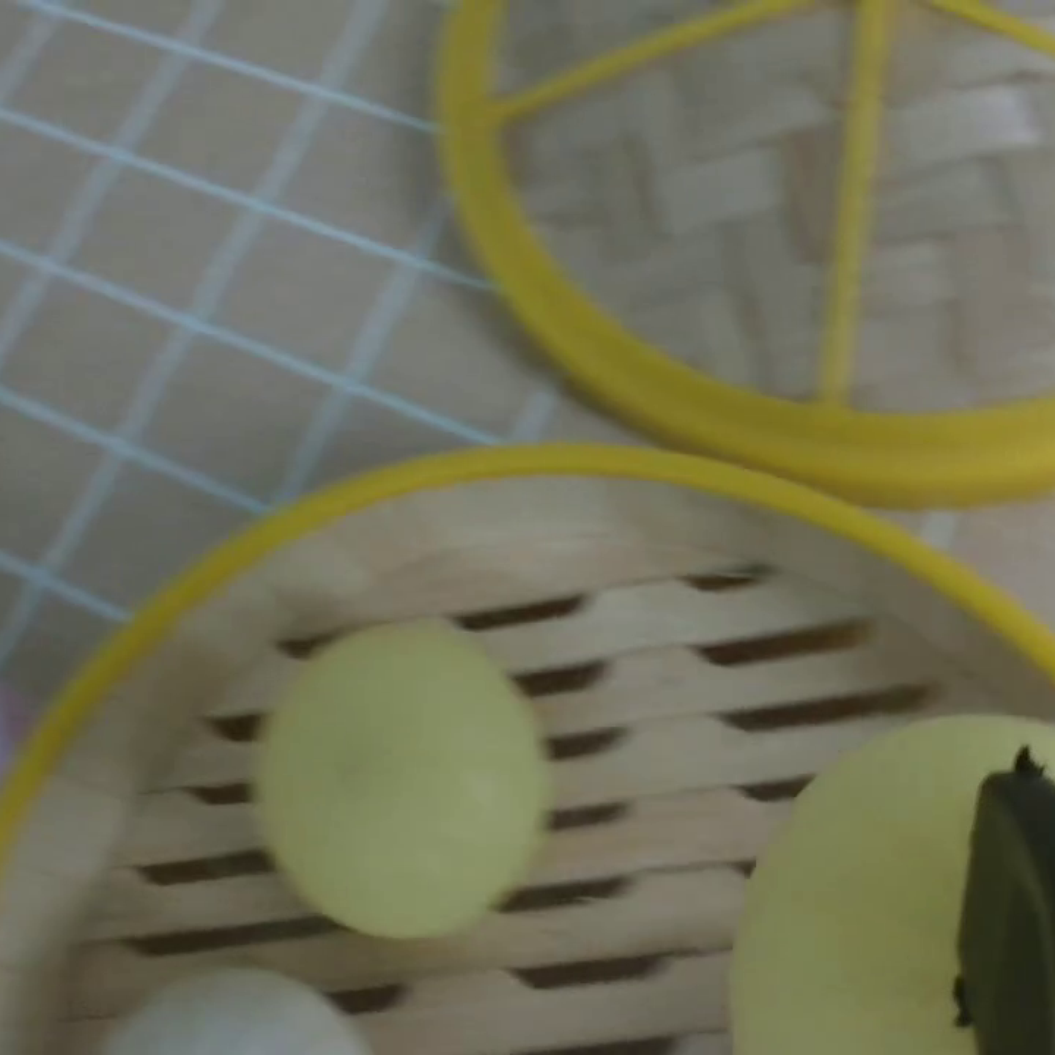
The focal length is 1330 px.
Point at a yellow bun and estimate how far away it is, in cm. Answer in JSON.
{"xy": [402, 774], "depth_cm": 22.8}
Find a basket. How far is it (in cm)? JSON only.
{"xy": [727, 627], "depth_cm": 27.4}
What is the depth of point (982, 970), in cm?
9.9
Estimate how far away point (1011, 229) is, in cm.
27.0
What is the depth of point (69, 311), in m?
0.38
